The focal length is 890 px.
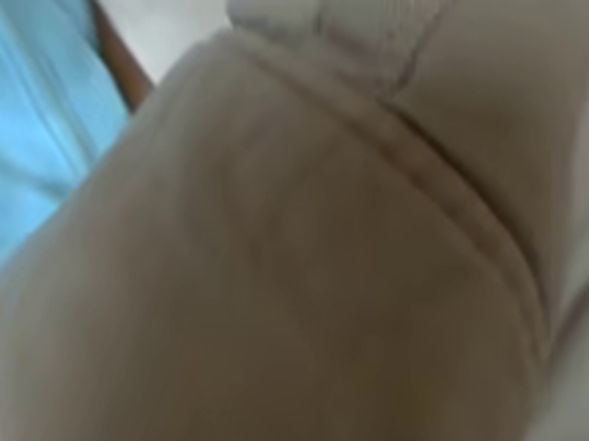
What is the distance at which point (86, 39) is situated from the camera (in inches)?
8.72

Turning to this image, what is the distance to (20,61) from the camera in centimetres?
20.5

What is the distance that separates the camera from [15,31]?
203 millimetres

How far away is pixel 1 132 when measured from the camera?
209mm
